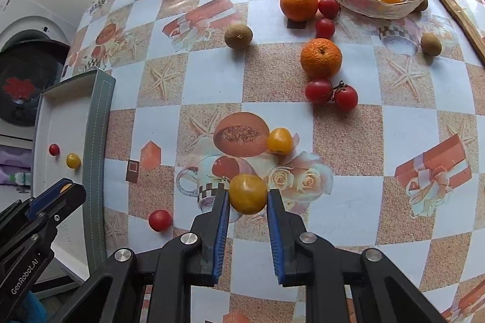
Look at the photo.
Judging by the image, how wide do you think the yellow tomato at (247,190) is? -> The yellow tomato at (247,190): about 2.1 cm.
What's the length of the vector from the yellow tomato at (247,190) to the red tomato at (318,90)? -> My estimate is 10.5 cm.
i need the depth for the yellow tomato at (247,190) -> Around 11.3 cm.
